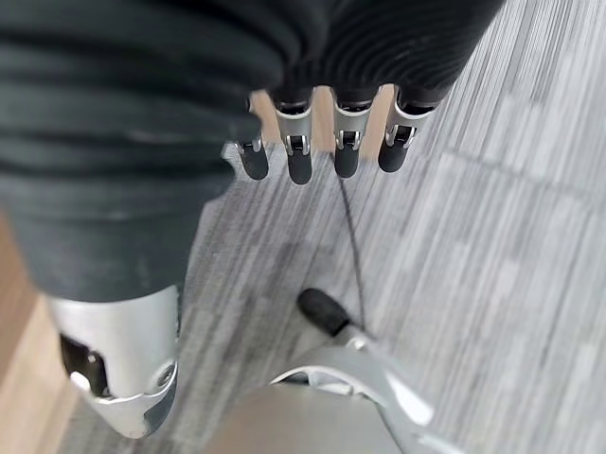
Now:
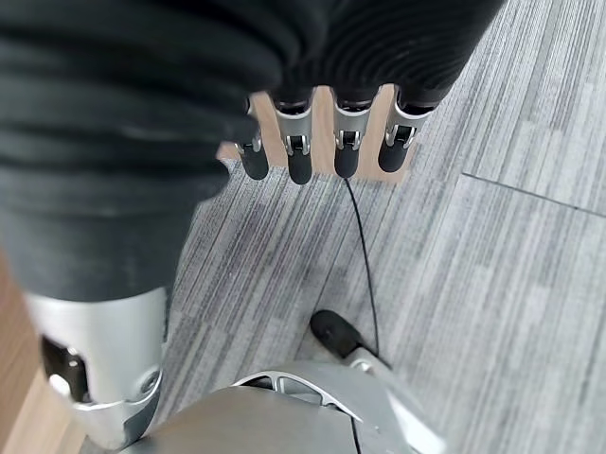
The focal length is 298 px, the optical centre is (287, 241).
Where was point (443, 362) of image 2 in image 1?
[422, 333]
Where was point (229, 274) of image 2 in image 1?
[213, 254]
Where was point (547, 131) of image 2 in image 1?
[527, 106]
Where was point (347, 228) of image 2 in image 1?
[333, 206]
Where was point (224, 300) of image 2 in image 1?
[209, 281]
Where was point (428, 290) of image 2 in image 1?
[410, 267]
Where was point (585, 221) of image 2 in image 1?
[556, 198]
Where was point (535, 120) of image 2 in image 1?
[516, 94]
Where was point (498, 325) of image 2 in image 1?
[473, 298]
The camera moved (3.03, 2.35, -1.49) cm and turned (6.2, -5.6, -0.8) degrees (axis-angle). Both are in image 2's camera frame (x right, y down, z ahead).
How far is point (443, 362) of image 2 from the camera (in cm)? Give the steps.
In image 1: (422, 333)
Lens distortion: small
With the camera's turn undone = (422, 333) rotated by (-6.2, 5.6, 0.8) degrees = (464, 378)
Shift in x = 464 - 443 = 21 px
Pixels from centre = 464 - 287 = 177 px
Depth = (focal length × move right - pixels from centre × move ahead) / shift = (298 × 3.03 - 177 × (-1.49)) / 21 = (902.94 - (-263.73)) / 21 = 1166.67 / 21 = 55.6 cm
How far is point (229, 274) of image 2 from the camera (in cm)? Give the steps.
In image 1: (213, 254)
Lens distortion: small
With the camera's turn undone = (213, 254) rotated by (-6.2, 5.6, 0.8) degrees = (242, 285)
Shift in x = 242 - 229 = 13 px
Pixels from centre = 242 - 287 = -45 px
Depth = (focal length × move right - pixels from centre × move ahead) / shift = (298 × 3.03 - (-45) × (-1.49)) / 13 = (902.94 - 67.05) / 13 = 835.89 / 13 = 64.3 cm
